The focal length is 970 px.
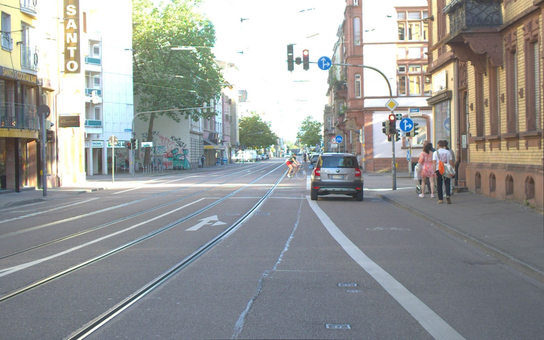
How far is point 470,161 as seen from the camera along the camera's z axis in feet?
108

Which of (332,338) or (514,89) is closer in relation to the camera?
(332,338)

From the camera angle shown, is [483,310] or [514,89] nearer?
[483,310]

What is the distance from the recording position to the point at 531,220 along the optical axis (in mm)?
19060

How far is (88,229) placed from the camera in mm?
21800

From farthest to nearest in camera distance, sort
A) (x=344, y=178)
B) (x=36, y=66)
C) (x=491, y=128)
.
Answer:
1. (x=36, y=66)
2. (x=344, y=178)
3. (x=491, y=128)

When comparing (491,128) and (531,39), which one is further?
(491,128)

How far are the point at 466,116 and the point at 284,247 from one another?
716 inches

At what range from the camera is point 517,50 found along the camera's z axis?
1007 inches

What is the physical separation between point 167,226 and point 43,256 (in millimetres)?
5053

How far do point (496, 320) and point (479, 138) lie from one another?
22.7 meters

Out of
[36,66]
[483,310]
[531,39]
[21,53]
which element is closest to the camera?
[483,310]

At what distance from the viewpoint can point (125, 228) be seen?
2160 centimetres

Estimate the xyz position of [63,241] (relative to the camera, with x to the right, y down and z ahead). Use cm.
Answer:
(-409, 146, 1918)

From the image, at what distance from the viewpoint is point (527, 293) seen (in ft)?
36.6

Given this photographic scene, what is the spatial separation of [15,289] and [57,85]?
121 feet

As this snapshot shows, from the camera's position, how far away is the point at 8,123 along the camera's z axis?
39880mm

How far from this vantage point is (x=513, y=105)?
2618cm

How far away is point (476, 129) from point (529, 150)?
28.1 feet

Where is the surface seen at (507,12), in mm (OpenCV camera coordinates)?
(6325, -4095, 25943)

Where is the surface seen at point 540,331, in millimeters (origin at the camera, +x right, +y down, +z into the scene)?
(2479, 1498, 8904)

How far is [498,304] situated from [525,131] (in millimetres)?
14634

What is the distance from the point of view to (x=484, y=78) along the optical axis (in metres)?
30.1
